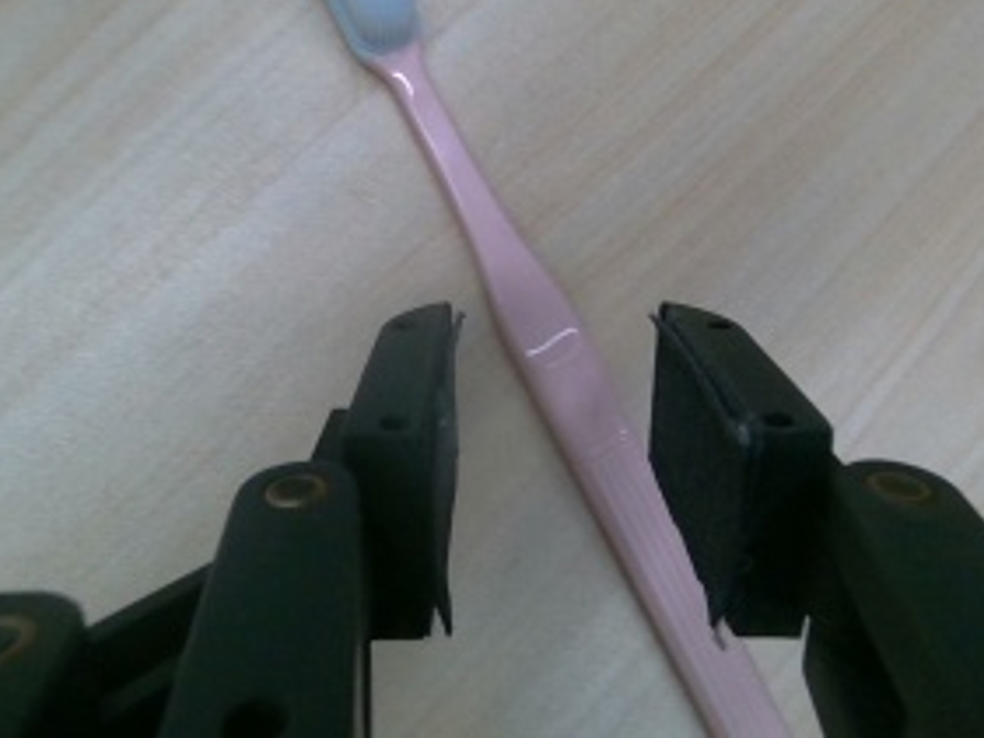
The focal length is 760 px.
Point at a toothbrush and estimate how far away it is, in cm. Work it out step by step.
Location: (513, 250)
Edge pixels: (503, 338), (569, 305)
Span in pixels = √((569 − 503)² + (338 − 305)²) = 74 px
Actual span ≈ 1.3 cm
Distance from the camera = focal length × actual span / span in pixels = 760 × 1.3 / 74 = 13.4 cm
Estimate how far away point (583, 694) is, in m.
0.134
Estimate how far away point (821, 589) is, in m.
0.073
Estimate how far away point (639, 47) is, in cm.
13.9
